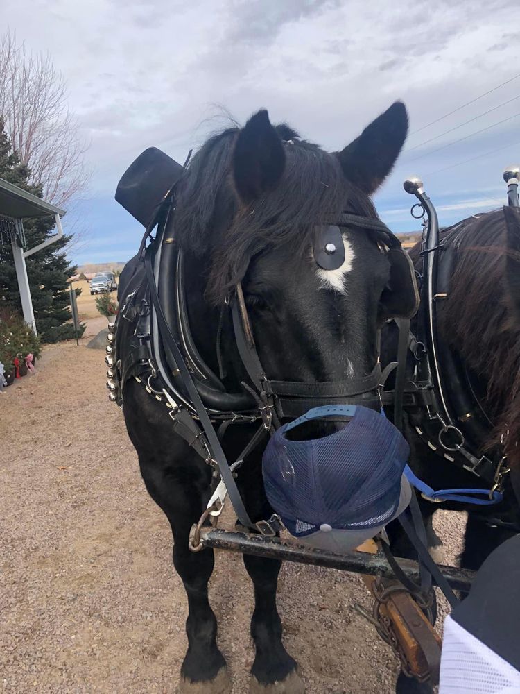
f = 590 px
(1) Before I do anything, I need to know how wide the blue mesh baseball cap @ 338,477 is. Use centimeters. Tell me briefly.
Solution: Side to side, the width of the blue mesh baseball cap @ 338,477 is about 18.5 cm.
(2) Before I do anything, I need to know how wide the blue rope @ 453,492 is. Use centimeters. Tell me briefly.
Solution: Side to side, the width of the blue rope @ 453,492 is about 2.0 cm.
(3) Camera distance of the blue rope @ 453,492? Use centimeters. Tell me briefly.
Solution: From where the picture was taken, the blue rope @ 453,492 is about 102.6 cm away.
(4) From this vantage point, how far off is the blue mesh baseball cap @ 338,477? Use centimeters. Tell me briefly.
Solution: In this image, the depth of the blue mesh baseball cap @ 338,477 is roughly 74.8 cm.
